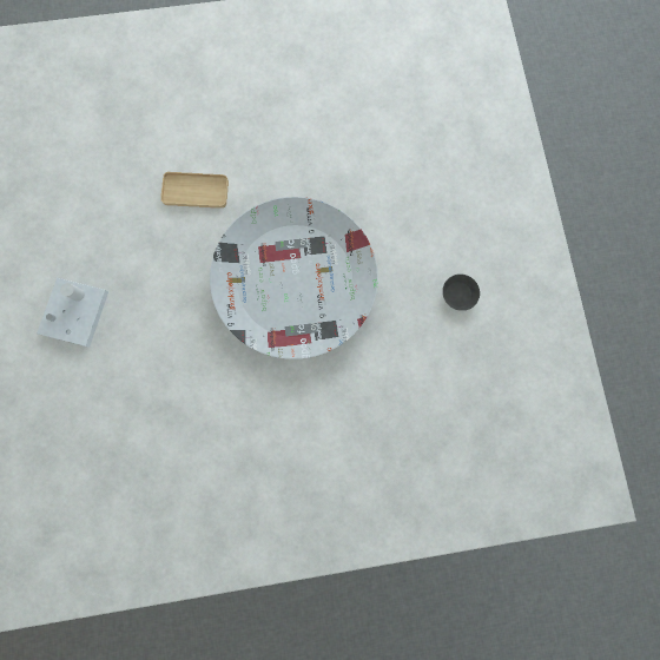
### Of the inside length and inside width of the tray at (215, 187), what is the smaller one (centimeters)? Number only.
6

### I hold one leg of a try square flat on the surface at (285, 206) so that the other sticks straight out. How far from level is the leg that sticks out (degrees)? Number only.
53

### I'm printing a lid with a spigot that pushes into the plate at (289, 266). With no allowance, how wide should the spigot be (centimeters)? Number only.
27

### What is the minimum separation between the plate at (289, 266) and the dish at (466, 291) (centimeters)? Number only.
11

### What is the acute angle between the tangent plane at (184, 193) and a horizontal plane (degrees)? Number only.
0

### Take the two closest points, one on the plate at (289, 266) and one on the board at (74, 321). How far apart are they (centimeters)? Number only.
18

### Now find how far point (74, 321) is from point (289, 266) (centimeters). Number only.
36

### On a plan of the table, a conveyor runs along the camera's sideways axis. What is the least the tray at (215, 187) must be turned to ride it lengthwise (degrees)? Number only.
3

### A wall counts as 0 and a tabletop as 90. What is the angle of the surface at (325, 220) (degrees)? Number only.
56

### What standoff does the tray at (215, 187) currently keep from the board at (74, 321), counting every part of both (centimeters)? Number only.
18

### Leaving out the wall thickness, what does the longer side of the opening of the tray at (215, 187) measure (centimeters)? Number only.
11

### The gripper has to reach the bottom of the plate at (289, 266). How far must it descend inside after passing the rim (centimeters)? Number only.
3

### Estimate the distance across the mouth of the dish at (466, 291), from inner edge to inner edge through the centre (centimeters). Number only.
6

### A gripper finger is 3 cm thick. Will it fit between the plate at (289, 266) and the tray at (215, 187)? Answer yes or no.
Yes.

